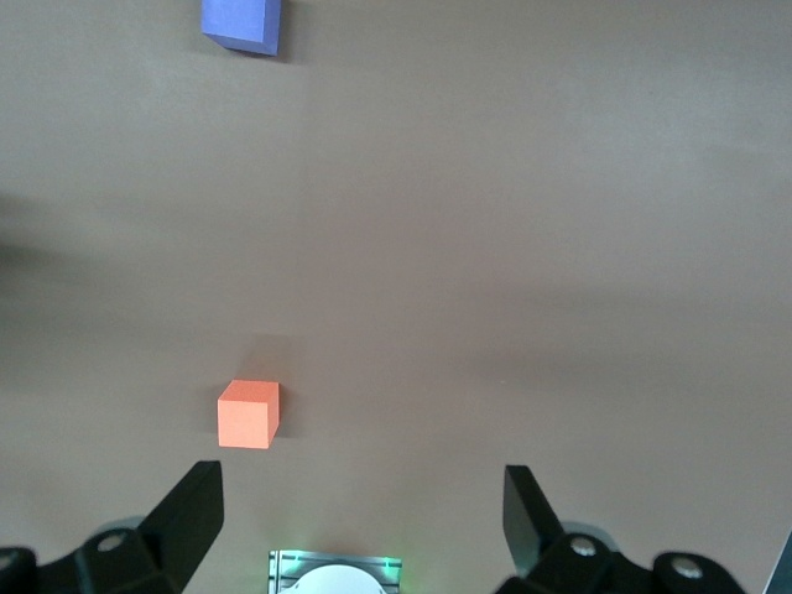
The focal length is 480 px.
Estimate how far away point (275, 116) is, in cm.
53.5
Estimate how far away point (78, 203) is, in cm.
55.6
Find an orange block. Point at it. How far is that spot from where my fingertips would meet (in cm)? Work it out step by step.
Where the fingertips would meet: pixel (367, 473), depth ≈ 16.4 cm
Orange block: pixel (249, 415), depth ≈ 57.3 cm
Ahead = object depth - fingertip depth = 57.3 - 16.4 = 40.9 cm
Right of the fingertips ≈ -16.9 cm
Down from the fingertips ≈ 8.0 cm
Distance = √(ahead² + right² + down²) = √(40.9² + (-16.9)² + 8.0²) = 45.0 cm
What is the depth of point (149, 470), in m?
0.657
